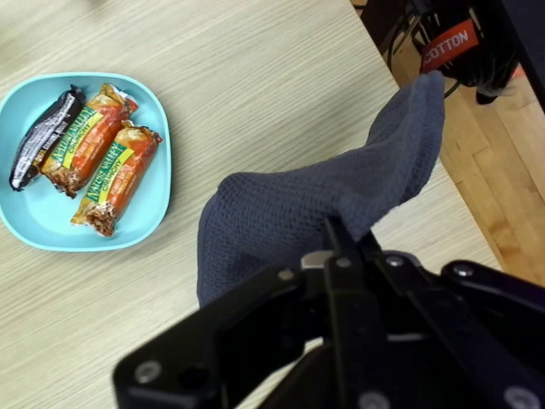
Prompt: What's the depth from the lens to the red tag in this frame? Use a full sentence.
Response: From where the picture was taken, the red tag is about 480 millimeters away.

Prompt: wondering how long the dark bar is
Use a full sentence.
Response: Along its longest axis, the dark bar measures 123 millimeters.

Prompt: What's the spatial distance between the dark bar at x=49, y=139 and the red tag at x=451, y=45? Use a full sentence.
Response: In the real scene, the dark bar and the red tag are separated by 459 millimeters, point to point.

